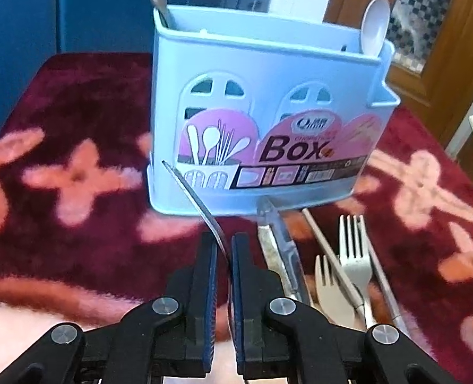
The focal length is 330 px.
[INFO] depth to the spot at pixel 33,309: 16 cm
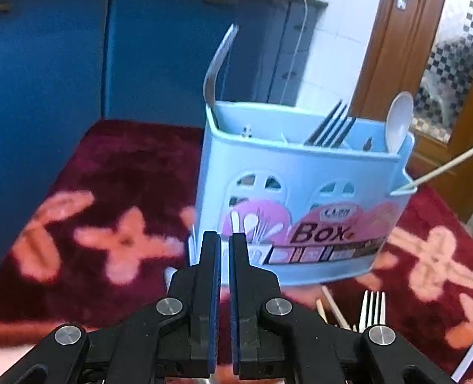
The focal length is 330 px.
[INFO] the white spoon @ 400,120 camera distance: 27 cm
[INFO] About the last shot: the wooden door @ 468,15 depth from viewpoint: 105 cm
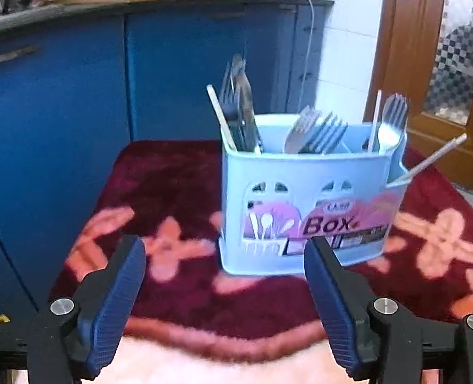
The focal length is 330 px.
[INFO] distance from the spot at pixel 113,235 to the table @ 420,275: 35 cm
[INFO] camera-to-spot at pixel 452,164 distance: 145 cm
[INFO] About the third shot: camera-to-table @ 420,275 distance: 32 cm
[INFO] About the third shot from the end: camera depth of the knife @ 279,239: 23 cm
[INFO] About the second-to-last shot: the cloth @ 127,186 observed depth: 36 cm
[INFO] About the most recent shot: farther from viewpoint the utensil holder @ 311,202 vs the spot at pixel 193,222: the spot at pixel 193,222
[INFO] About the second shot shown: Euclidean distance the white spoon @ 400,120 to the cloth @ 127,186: 30 cm
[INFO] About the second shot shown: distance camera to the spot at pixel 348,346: 7 cm
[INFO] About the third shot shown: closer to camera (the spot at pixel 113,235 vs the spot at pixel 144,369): the spot at pixel 144,369
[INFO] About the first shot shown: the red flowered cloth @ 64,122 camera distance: 30 cm
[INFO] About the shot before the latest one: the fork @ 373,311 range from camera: 25 cm
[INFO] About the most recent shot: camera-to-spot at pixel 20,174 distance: 52 cm
